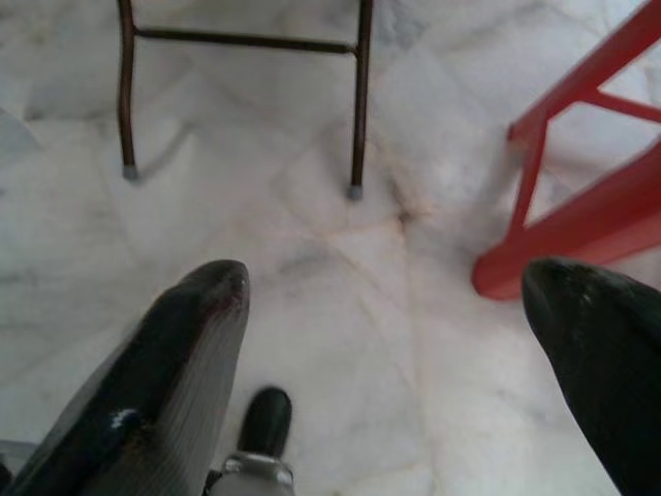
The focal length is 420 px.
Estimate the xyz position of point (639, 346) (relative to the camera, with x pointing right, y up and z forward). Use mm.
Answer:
(49, -15, 65)

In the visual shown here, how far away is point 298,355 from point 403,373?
0.168 m

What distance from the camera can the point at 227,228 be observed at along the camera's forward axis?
0.731 m

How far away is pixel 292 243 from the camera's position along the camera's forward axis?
718mm

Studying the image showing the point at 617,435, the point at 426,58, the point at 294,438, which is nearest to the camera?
the point at 617,435

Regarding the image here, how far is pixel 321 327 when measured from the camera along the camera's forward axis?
681mm

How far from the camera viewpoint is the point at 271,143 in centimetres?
78.9

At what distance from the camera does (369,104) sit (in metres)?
0.794

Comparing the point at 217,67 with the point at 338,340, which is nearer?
the point at 338,340

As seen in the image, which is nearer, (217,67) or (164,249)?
(164,249)

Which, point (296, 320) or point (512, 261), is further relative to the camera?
point (296, 320)

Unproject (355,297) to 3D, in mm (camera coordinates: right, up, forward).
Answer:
(48, -78, 692)

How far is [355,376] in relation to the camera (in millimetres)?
661

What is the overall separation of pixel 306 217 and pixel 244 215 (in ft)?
0.363

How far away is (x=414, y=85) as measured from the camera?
0.804 metres

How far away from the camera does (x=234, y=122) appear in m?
0.809

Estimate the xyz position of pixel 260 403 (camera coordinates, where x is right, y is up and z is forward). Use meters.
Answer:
(-0.101, -0.234, 0.638)

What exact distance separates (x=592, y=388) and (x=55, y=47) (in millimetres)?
1073

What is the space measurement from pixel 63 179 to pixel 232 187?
1.063ft

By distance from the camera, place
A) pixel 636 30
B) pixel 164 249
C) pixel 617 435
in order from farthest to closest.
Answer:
pixel 164 249 > pixel 636 30 > pixel 617 435

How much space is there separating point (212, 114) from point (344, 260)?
399 millimetres

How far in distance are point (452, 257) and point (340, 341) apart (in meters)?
0.237

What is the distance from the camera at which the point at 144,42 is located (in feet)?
2.772
